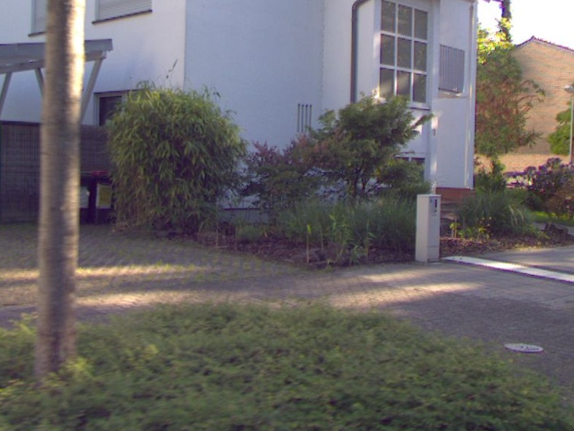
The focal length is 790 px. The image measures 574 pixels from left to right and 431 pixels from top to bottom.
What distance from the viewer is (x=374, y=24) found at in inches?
662

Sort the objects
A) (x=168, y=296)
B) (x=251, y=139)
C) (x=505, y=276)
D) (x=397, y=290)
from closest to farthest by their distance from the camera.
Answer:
1. (x=168, y=296)
2. (x=397, y=290)
3. (x=505, y=276)
4. (x=251, y=139)

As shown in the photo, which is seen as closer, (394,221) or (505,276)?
(505,276)

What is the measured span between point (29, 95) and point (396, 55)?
8708 mm

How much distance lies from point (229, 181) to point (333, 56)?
16.4ft

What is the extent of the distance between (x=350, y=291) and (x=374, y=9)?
9.56 m

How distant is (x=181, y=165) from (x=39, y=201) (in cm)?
272

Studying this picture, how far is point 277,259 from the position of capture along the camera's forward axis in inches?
418

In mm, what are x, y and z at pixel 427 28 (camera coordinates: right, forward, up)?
(3272, 18587, 4213)

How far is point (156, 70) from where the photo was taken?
50.0ft

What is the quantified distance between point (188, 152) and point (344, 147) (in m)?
2.62

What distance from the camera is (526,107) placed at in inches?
1501

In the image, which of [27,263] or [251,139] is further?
[251,139]

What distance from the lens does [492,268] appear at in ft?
35.8

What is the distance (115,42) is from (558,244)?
9.40 meters

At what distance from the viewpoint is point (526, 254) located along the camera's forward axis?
12.7 meters

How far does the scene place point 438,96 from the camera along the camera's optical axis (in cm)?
1876

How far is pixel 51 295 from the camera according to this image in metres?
7.52

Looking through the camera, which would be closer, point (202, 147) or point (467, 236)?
point (202, 147)

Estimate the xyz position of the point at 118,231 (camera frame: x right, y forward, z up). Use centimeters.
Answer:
(-273, 1247, -25)

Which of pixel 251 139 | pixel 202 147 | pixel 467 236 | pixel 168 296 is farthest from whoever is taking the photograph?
pixel 251 139

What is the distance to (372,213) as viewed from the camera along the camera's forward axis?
39.4 ft

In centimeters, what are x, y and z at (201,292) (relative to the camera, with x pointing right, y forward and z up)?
(-88, 805, -76)
